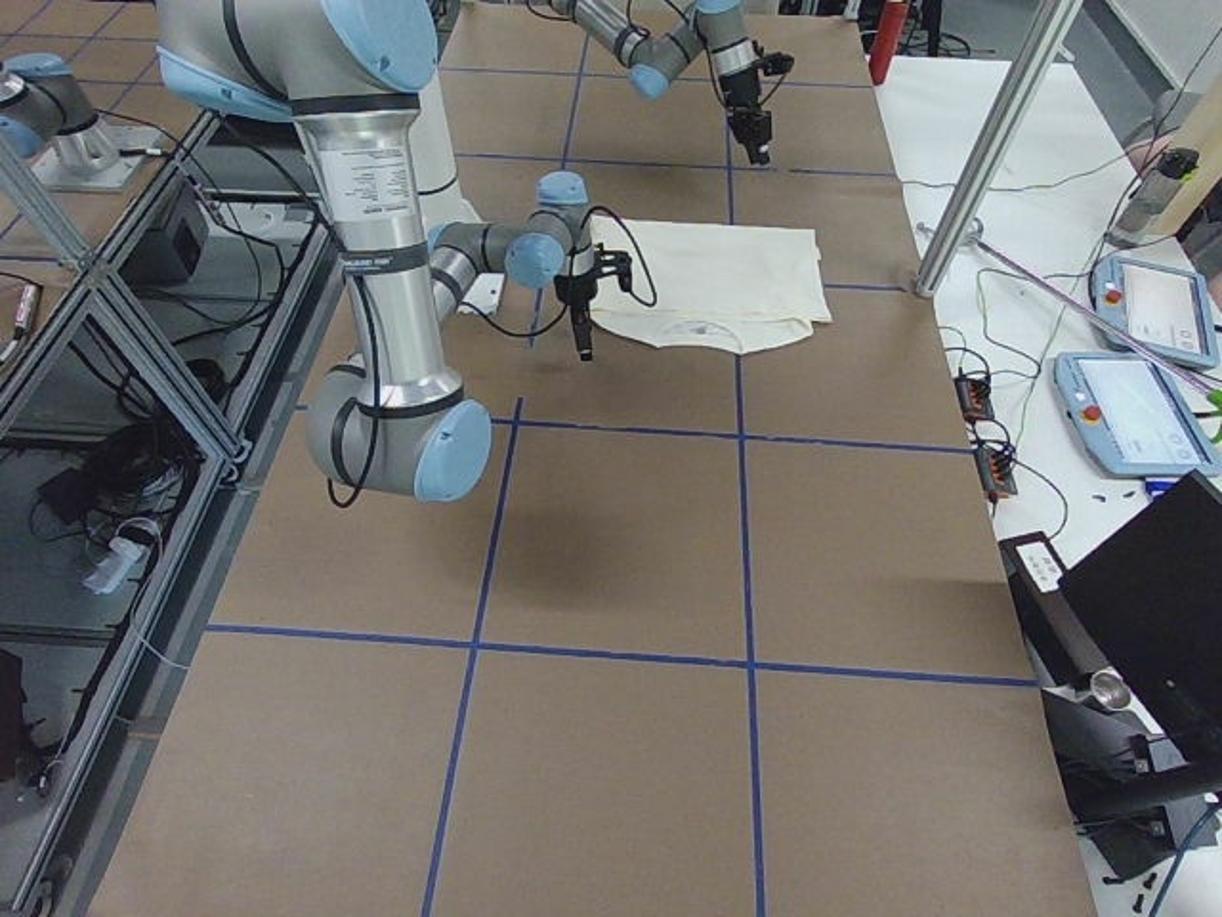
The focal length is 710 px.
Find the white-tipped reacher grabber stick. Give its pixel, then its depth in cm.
(1032, 276), 158.8 cm
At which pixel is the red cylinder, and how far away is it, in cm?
(890, 29), 199.0 cm
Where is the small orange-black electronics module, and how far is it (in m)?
(972, 394), 1.383 m
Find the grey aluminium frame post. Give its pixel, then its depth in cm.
(1047, 33), 102.1 cm
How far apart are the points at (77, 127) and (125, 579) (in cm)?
111.6
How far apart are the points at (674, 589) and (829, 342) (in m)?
0.608
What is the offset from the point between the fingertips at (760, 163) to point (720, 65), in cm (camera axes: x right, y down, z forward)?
-10.0, -14.1, -10.9
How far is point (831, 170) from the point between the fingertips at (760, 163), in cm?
33.8
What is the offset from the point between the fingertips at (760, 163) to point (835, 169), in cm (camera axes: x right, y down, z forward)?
23.2, -8.6, 24.7
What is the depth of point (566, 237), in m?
1.048
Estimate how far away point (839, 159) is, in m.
1.724
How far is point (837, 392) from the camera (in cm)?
130.2
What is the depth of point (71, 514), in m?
1.953
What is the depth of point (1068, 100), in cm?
207.9
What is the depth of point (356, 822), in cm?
89.2
